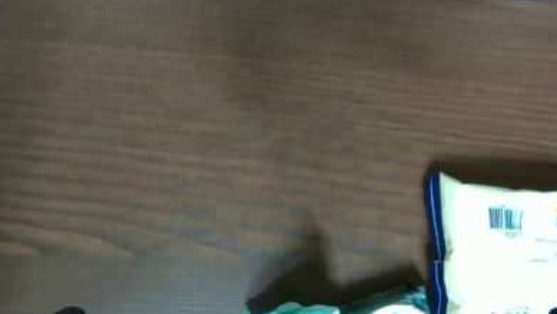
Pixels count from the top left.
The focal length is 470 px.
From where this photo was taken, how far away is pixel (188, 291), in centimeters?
About 31.1 cm
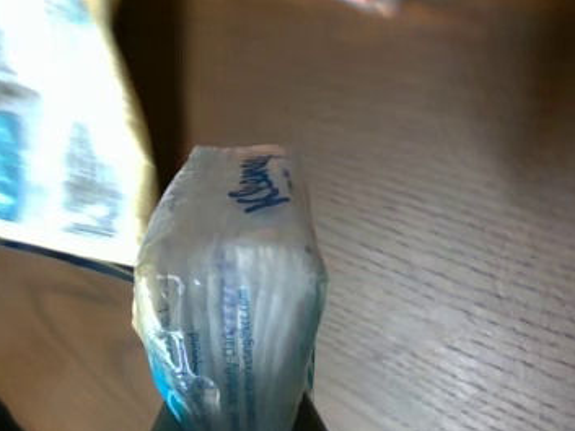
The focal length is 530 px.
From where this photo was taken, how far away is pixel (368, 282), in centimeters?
About 21.7 cm
